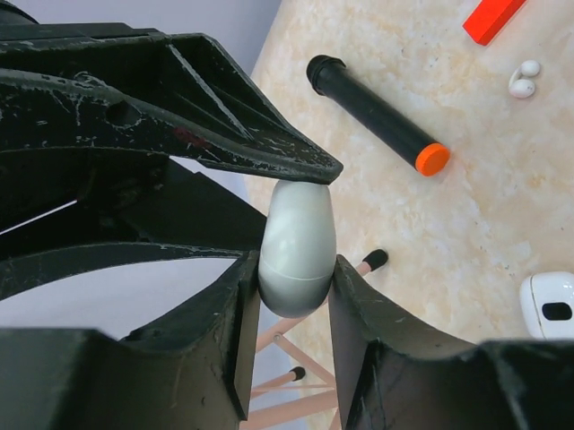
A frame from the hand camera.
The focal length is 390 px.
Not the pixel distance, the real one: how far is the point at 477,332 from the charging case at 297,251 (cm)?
29.9 centimetres
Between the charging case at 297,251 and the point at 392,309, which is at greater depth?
the charging case at 297,251
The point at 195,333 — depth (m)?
0.075 metres
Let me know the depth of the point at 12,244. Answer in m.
0.129 metres
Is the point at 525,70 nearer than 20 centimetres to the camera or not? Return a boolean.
false
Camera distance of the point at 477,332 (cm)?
34.3 centimetres
